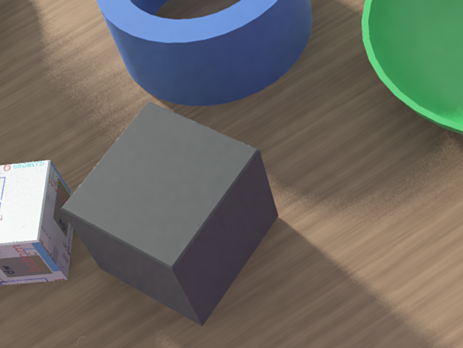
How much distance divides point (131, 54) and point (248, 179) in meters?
0.11

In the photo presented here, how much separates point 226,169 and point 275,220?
5.5 cm

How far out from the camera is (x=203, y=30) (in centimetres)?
41.2

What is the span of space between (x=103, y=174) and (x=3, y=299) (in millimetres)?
87

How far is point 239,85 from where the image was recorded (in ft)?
1.44

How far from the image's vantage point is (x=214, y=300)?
38.2cm

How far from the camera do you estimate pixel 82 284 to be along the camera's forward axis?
406mm

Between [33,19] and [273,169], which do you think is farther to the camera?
[33,19]

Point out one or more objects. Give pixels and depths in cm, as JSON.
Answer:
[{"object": "box", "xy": [174, 210], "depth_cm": 35.3}]

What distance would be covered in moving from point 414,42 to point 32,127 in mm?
199

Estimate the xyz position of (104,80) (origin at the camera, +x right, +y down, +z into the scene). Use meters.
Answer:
(-0.067, -0.049, 0.472)

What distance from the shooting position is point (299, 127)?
1.413ft

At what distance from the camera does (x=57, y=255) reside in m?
0.40

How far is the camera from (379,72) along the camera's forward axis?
1.304ft

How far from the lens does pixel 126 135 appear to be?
379mm

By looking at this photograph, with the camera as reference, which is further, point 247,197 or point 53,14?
point 53,14

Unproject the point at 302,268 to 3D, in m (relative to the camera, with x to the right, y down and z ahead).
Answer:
(0.031, 0.041, 0.389)

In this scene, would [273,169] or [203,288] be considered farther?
[273,169]
